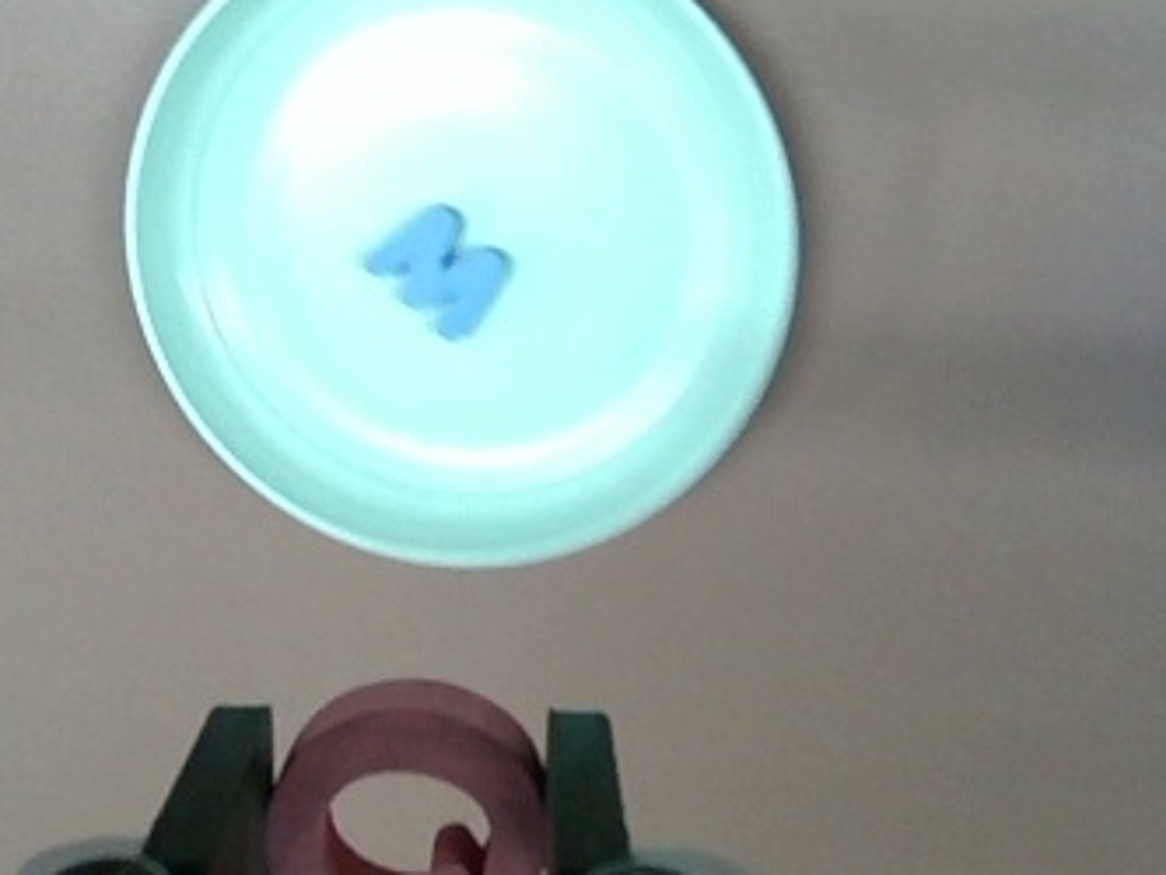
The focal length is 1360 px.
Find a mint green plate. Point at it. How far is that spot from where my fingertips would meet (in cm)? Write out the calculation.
Where the fingertips would meet: at (405, 828), depth ≈ 16.4 cm
Mint green plate: at (467, 215), depth ≈ 41.9 cm
Ahead = object depth − fingertip depth = 41.9 − 16.4 = 25.5 cm
Right of the fingertips ≈ 0.3 cm
Down from the fingertips ≈ -9.3 cm
Total distance = √(ahead² + right² + down²) = √(25.5² + 0.3² + (-9.3)²) = 27.1 cm
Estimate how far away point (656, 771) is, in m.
0.46
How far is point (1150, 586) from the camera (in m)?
0.42
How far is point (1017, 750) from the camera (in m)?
0.44
